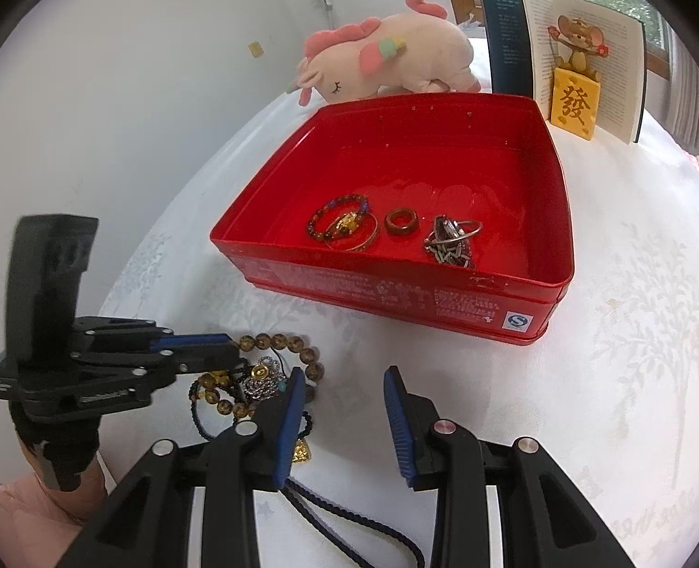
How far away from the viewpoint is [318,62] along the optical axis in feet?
1.133

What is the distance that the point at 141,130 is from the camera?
15.67 inches

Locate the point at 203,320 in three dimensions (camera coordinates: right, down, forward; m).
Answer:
(-0.145, 0.035, 0.255)

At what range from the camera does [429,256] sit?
209 mm

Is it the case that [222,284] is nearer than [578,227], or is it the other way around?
[578,227]

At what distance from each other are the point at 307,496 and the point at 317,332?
0.381ft

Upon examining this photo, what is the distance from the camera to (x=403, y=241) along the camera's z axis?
227 millimetres

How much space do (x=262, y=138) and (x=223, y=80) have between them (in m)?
0.264

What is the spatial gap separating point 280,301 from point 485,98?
284 millimetres

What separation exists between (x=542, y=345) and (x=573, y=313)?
1.39 inches

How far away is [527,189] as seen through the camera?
216mm

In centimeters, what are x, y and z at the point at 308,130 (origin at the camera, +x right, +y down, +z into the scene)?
(-4.7, -17.8, 29.2)

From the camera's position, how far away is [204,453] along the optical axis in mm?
65

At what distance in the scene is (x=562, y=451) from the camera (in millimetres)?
105

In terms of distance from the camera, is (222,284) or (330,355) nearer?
(330,355)

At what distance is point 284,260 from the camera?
0.181m

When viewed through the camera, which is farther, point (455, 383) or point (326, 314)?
point (326, 314)

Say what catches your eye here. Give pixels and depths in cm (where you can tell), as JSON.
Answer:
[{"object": "dark braided cord", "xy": [368, 536]}, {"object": "book", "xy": [626, 78]}, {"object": "gold charm", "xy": [339, 222], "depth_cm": 25.4}, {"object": "gold pendant", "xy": [300, 451]}, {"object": "brown wooden bead bracelet", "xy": [279, 344]}, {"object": "pink plush toy", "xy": [390, 50]}]
